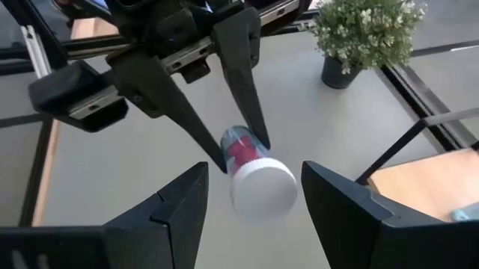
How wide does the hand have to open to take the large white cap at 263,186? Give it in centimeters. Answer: It measures about 2.3 cm.
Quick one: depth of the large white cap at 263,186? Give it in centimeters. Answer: Approximately 8.3 cm.
